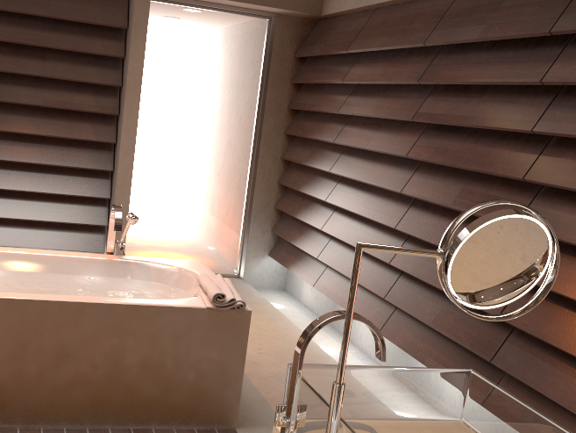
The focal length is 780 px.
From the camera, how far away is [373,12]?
4916 millimetres

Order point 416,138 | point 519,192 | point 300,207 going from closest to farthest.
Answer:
point 519,192, point 416,138, point 300,207

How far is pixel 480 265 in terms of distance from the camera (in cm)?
119

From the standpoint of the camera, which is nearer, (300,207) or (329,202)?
(329,202)

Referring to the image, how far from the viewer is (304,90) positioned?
577 centimetres

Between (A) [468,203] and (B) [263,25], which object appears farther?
(B) [263,25]

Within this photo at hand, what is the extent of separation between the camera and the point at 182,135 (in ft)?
18.6

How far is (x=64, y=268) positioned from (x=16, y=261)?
22 cm

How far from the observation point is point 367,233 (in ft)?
14.8

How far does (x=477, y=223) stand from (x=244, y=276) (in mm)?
4888

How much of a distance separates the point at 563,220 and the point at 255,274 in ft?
10.9

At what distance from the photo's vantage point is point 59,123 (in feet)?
16.6

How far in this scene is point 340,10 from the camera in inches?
207

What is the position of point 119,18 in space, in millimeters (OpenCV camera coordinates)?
(-1109, -1306, 5078)

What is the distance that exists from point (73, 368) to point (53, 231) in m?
2.47

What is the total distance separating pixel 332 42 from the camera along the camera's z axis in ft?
17.2

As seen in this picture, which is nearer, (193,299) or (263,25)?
(193,299)

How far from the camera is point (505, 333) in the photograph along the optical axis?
328cm

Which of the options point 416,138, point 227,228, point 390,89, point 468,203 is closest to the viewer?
point 468,203

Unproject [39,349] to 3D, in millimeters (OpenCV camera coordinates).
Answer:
(-930, 495, 2842)

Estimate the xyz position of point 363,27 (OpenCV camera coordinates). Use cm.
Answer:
(47, -117, 491)

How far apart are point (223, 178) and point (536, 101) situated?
301cm

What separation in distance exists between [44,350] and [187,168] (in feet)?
9.87
